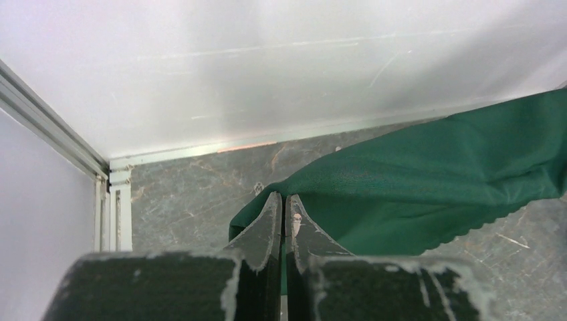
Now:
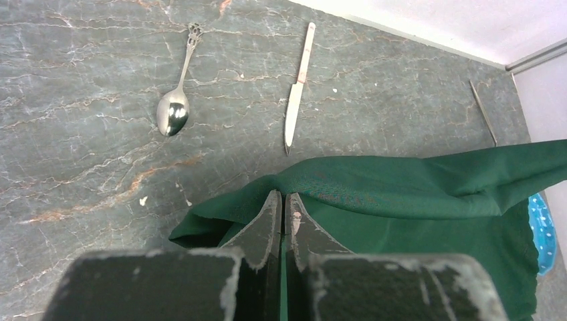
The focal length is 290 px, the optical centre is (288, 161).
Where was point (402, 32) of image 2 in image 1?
[418, 116]
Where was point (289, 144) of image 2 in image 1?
hidden
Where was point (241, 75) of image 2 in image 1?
hidden
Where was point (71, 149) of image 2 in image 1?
hidden
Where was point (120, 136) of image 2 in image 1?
hidden
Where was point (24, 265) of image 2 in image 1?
out of view
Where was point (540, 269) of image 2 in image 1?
out of view
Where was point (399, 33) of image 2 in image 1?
[415, 118]
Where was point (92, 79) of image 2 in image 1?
[209, 244]
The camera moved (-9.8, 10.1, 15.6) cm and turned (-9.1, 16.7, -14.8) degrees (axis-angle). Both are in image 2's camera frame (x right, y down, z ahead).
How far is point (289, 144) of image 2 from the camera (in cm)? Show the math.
Match in image 1: hidden, so can't triangulate
Depth by eye ≈ 40.7 cm
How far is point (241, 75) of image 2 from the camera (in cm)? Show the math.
Match in image 1: hidden, so can't triangulate
Depth by eye ≈ 39.9 cm
